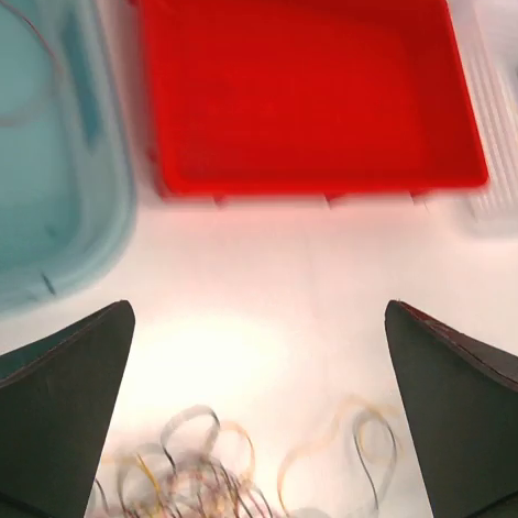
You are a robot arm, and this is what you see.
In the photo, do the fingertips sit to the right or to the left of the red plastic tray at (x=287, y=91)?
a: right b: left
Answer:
b
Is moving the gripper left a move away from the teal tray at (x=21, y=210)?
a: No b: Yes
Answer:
a
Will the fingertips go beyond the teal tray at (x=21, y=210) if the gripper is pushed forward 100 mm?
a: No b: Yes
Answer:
a
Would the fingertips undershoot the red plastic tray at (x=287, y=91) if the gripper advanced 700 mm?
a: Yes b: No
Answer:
b
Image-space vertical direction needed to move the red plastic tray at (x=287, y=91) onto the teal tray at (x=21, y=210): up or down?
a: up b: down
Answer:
b
